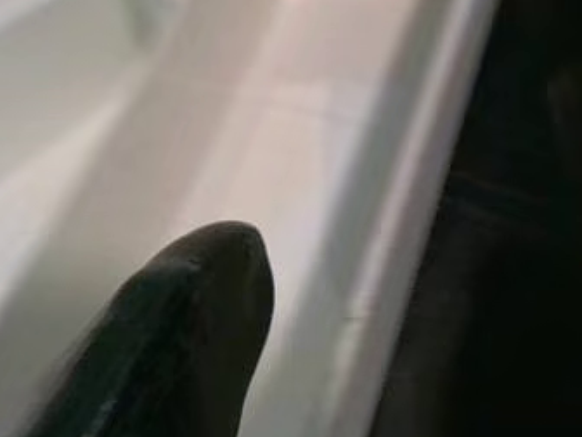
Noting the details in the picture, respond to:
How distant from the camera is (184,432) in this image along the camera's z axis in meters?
0.072

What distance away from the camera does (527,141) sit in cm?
17.8

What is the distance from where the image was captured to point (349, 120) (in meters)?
0.172

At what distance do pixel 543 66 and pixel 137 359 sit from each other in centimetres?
15.7

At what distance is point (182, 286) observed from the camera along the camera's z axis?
0.078m

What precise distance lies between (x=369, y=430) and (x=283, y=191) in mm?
56

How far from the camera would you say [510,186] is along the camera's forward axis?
0.563 feet

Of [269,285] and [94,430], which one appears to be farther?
[269,285]

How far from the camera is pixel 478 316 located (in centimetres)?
15.2

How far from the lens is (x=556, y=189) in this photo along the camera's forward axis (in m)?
0.168

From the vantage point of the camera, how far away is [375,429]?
141 millimetres

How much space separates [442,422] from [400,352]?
0.71 inches

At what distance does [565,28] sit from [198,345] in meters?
0.163

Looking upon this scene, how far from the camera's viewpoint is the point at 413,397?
0.144 metres

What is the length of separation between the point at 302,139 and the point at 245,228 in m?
0.074

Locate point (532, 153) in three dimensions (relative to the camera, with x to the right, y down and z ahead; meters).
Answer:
(0.062, -0.017, 0.175)

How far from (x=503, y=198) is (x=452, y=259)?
0.021 meters

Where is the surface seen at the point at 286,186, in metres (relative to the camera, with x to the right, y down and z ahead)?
(-0.001, -0.008, 0.165)

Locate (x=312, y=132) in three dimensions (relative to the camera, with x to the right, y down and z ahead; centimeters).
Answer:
(0.5, -2.1, 17.2)
